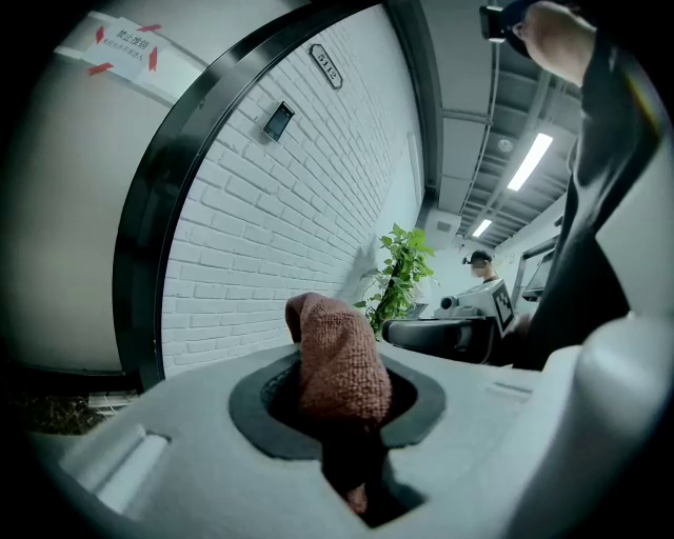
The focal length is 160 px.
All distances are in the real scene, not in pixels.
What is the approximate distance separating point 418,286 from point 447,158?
7.202ft

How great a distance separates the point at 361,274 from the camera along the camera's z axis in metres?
1.61

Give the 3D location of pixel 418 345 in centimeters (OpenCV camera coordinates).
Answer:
(8.2, 8.0, 14.1)

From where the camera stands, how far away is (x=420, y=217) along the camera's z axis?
3.39 metres

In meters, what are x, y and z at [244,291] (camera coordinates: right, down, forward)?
(-0.388, 0.101, 0.604)

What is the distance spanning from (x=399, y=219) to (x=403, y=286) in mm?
1228

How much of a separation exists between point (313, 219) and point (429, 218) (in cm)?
360.9

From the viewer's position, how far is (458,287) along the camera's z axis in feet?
12.91

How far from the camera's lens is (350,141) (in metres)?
0.80

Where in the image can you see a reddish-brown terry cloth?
(335,354)

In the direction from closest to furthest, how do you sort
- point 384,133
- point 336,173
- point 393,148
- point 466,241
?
1. point 336,173
2. point 384,133
3. point 393,148
4. point 466,241

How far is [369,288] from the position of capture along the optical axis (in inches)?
77.90

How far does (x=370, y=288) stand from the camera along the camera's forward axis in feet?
6.56

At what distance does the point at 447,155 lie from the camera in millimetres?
1863

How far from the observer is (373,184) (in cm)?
119.3

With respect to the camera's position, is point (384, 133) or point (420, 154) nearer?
point (384, 133)

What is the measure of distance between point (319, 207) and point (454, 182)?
9.650ft

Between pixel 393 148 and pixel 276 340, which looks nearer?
pixel 276 340
